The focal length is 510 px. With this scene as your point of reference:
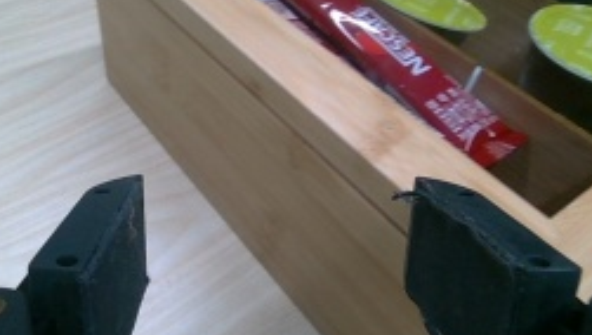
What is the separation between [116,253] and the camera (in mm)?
79

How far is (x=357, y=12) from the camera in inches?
8.13

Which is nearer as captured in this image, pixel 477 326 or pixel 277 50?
pixel 477 326

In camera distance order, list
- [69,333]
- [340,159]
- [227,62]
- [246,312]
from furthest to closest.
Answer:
[246,312] > [227,62] > [340,159] > [69,333]

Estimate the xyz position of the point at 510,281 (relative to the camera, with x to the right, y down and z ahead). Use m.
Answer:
(0.030, 0.016, 0.074)

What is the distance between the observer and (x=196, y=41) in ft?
0.583

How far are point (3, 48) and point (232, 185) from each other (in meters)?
0.178

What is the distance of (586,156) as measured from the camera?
6.82 inches

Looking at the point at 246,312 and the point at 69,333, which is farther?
the point at 246,312

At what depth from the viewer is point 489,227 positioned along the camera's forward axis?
84 mm

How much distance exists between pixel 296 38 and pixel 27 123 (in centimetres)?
15.2

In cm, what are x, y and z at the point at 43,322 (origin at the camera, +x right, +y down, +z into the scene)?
(-3.5, 2.1, 6.6)

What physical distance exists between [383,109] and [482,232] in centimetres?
7.0

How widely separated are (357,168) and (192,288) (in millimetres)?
93

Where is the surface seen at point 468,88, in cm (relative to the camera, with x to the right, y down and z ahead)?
(6.1, -2.8, 19.3)

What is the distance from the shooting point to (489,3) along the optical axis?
253 mm

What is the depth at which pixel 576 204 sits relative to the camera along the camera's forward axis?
0.134 meters

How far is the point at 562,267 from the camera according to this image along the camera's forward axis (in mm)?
74

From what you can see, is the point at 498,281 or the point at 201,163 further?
the point at 201,163

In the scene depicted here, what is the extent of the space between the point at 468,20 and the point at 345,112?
105 millimetres

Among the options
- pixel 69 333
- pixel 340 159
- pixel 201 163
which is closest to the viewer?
pixel 69 333

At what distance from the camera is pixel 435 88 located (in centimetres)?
18.9
